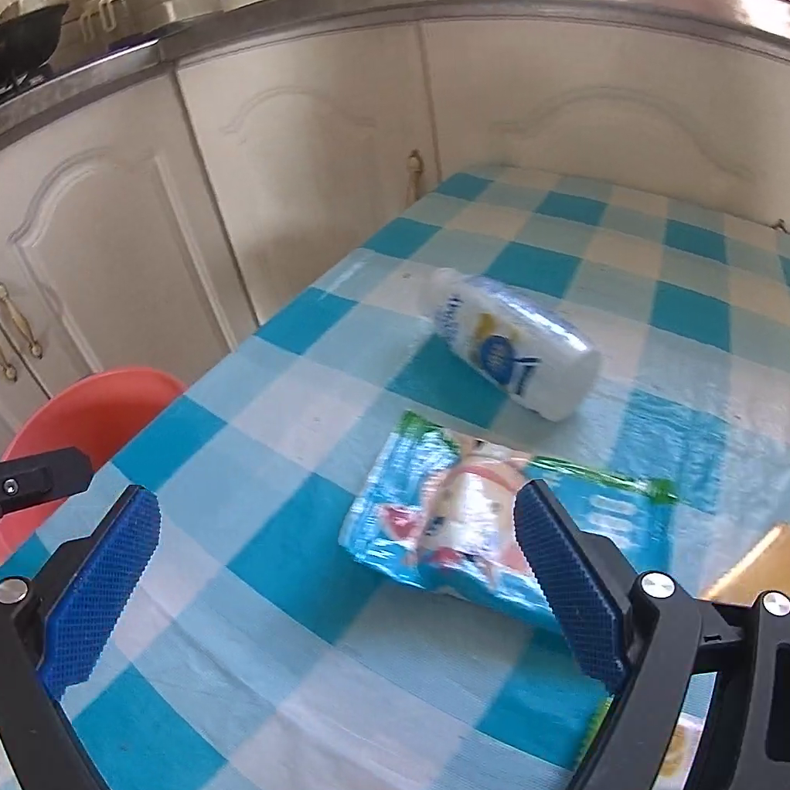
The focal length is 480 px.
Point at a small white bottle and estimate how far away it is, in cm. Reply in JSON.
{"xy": [524, 348], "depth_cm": 18.5}
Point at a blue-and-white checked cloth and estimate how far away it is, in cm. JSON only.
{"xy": [270, 697], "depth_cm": 13.0}
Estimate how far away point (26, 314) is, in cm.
55.6
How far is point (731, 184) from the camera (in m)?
0.30
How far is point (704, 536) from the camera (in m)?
0.14
